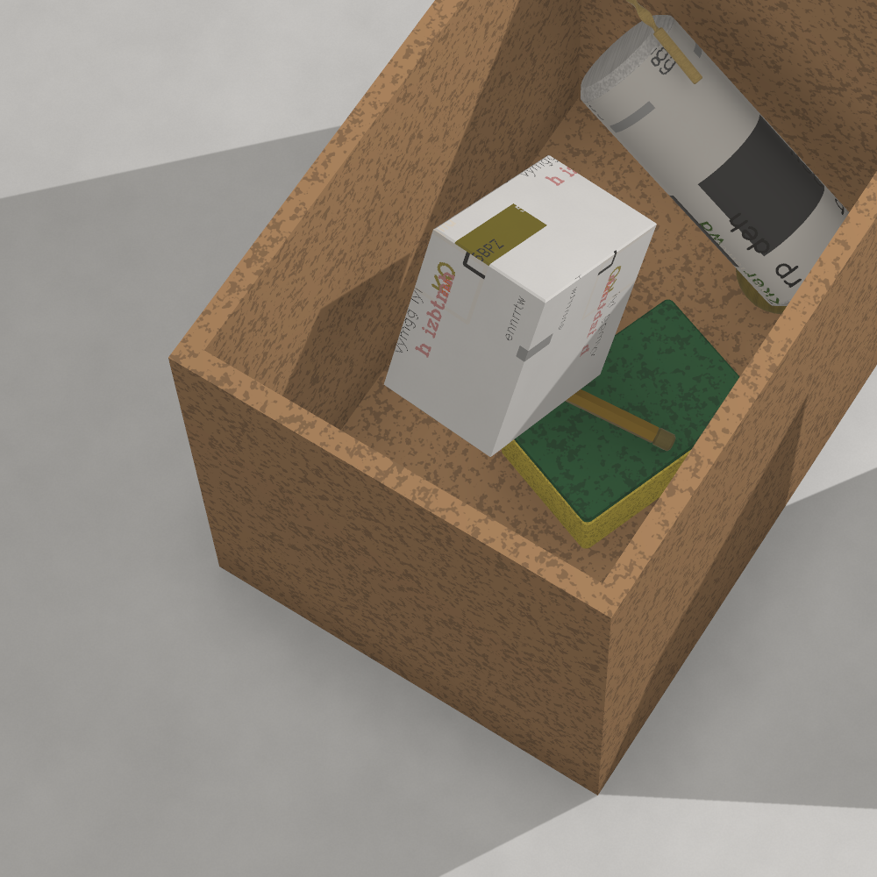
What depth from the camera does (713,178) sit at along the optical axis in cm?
133.1

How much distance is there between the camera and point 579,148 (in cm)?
146.9

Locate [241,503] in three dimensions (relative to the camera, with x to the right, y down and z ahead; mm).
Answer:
(-82, 27, 1292)

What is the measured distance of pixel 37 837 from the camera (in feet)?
4.403

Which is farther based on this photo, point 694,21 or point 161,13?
point 161,13

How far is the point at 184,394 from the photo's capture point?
3.987ft

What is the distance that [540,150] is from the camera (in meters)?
1.469

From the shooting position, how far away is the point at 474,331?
4.183 ft

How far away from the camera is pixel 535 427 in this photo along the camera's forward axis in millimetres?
1370

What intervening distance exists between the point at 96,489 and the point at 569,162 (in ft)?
0.897

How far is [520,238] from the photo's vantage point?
1274 millimetres

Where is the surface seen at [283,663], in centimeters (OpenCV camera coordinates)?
(-6.9, 10.0, 137.1)

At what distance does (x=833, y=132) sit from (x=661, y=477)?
170mm

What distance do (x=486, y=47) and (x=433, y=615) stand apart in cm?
24.3

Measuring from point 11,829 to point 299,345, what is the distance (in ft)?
0.820

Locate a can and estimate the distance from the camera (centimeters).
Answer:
[715,158], 132.8 centimeters

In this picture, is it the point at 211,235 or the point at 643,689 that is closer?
the point at 643,689

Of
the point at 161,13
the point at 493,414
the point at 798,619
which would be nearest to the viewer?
the point at 493,414
